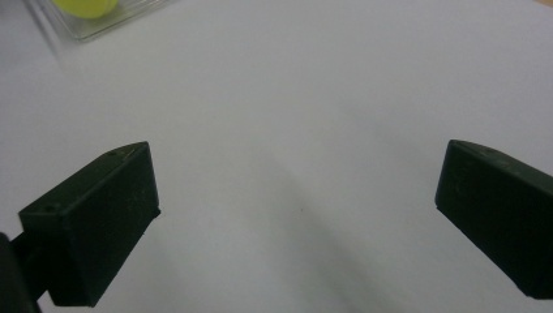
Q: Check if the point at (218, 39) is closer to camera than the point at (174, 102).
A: no
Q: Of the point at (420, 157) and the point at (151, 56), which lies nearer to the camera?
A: the point at (420, 157)
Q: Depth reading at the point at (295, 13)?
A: 28.2 cm
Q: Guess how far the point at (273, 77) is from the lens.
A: 23.5 cm
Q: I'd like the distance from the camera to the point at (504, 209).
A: 6.7 cm
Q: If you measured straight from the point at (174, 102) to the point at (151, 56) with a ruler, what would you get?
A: 6.8 cm
